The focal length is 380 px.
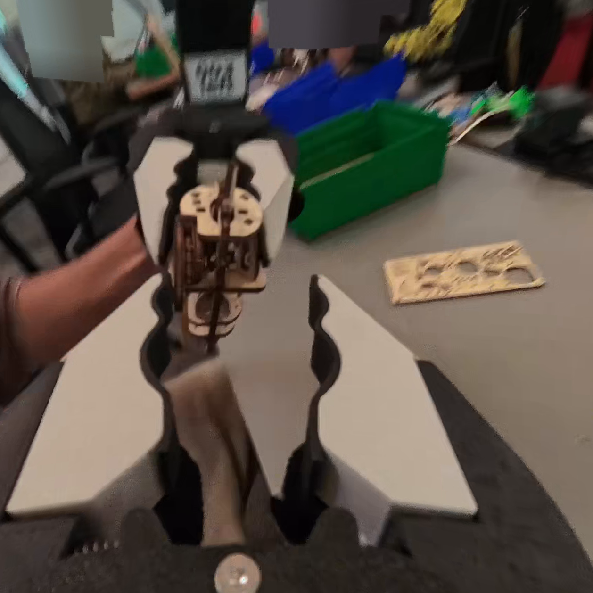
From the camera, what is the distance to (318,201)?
620mm

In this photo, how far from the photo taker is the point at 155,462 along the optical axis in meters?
0.065

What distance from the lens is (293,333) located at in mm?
509

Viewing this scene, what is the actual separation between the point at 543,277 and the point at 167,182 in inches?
18.73

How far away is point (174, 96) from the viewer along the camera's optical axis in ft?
6.107

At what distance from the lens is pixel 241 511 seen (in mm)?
409

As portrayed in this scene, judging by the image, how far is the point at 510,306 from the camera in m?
0.477

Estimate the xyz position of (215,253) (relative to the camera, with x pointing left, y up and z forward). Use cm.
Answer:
(3.6, 1.8, 15.4)

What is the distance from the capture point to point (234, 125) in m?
0.234

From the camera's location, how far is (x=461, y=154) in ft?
2.542

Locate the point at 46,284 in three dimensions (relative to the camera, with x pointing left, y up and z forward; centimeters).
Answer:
(26.6, 1.4, 36.5)

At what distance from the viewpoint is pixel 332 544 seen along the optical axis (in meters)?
0.055

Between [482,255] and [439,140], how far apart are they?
22.7 cm

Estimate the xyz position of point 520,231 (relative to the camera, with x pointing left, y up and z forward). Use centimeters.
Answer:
(-29.5, 8.8, 57.6)
